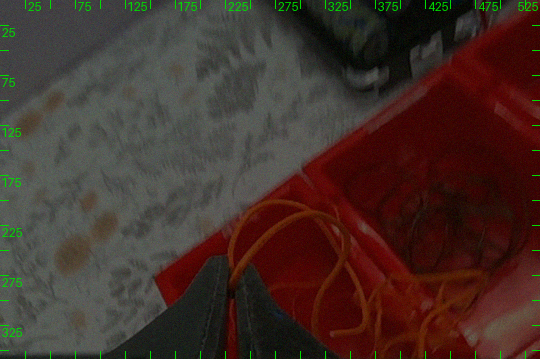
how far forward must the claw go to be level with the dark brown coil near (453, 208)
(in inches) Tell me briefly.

5.7 in more.

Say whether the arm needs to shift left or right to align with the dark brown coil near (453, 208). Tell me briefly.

The dark brown coil near (453, 208)? right.

